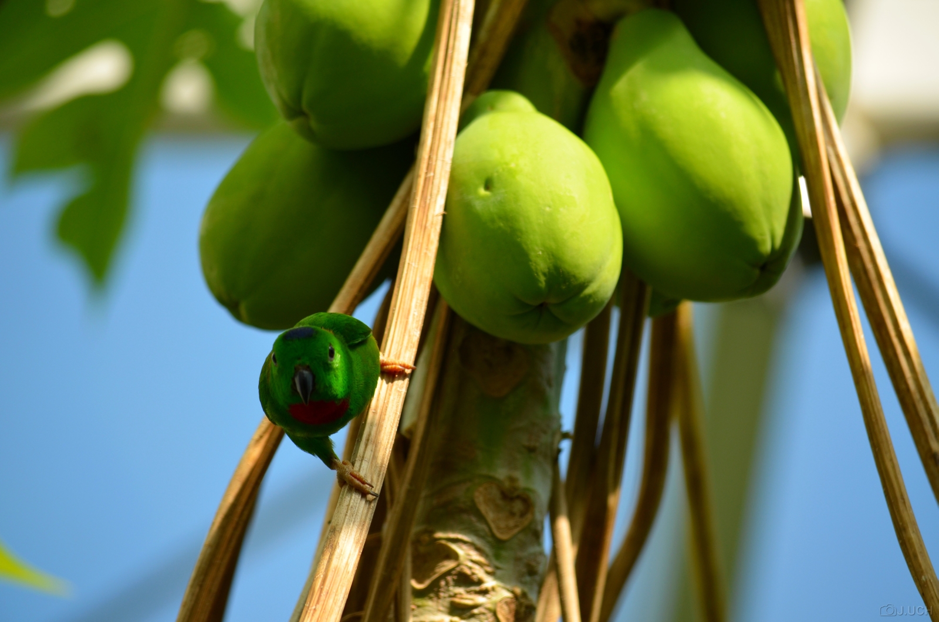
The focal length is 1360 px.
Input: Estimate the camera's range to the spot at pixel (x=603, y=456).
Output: 66.4 cm.
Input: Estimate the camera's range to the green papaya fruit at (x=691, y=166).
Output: 62.1 cm.
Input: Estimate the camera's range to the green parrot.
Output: 57.2 cm.
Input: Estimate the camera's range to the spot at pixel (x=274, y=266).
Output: 67.0 cm.
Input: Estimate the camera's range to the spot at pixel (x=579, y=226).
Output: 58.8 cm.
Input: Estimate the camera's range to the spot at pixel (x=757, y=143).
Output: 62.9 cm.
